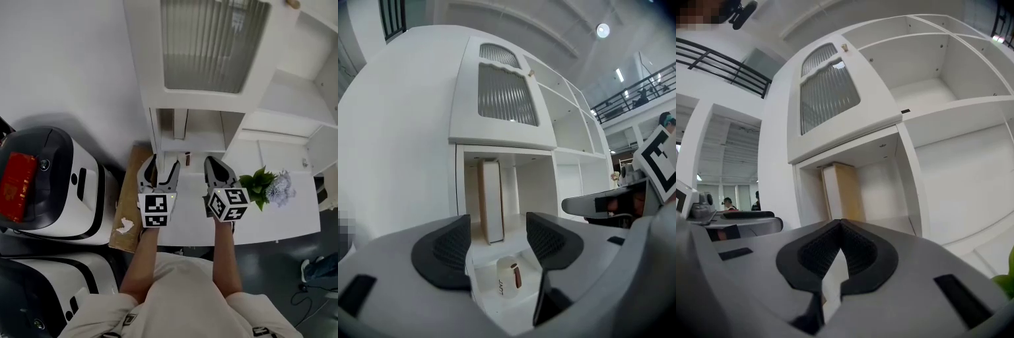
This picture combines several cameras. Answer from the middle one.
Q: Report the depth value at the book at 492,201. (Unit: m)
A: 0.237 metres
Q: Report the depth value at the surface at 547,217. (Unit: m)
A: 0.070 metres
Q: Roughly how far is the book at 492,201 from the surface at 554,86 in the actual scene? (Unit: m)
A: 0.955 metres
